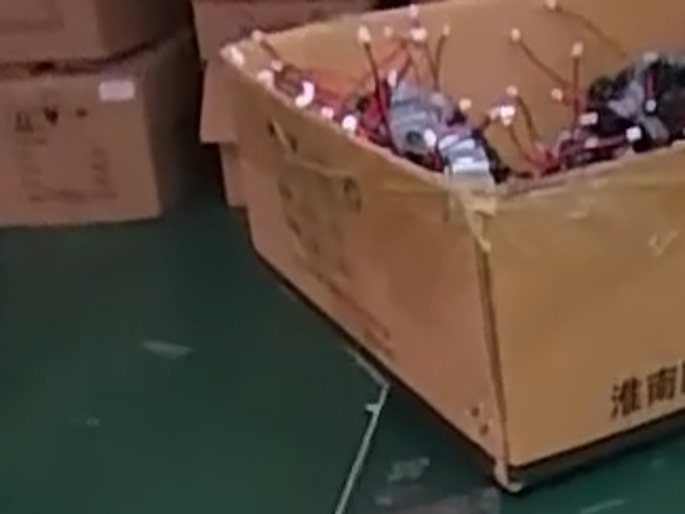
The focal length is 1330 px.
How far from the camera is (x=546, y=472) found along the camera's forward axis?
19.85 inches

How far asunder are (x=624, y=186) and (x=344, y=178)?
0.408ft

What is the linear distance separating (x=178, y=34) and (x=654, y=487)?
2516 mm

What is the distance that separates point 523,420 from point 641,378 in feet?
0.17

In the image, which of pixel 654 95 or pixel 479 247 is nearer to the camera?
pixel 479 247

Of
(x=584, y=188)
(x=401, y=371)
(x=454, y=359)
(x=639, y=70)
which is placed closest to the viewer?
(x=584, y=188)

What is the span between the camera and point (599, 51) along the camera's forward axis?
79.9 centimetres

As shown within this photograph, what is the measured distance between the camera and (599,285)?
0.48 metres

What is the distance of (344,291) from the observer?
599 millimetres

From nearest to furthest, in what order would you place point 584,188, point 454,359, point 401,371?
point 584,188 < point 454,359 < point 401,371

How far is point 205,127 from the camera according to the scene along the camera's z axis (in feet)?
9.46

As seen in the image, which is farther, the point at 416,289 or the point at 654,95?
the point at 654,95

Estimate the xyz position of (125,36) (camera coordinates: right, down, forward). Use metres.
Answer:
(-0.458, -0.470, 2.906)

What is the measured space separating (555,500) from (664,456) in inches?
1.94

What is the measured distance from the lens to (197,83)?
2.88 m

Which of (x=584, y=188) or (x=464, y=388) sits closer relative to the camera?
(x=584, y=188)

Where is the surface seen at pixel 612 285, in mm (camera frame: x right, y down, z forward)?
(100, 11, 486)

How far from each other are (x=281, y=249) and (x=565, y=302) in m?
0.22

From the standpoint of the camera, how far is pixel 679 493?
19.44 inches

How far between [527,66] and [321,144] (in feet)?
0.82

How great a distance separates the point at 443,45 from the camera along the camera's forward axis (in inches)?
29.76

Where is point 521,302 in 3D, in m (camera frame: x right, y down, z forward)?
(0.064, 0.016, 0.471)

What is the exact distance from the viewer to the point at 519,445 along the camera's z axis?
49.5 cm
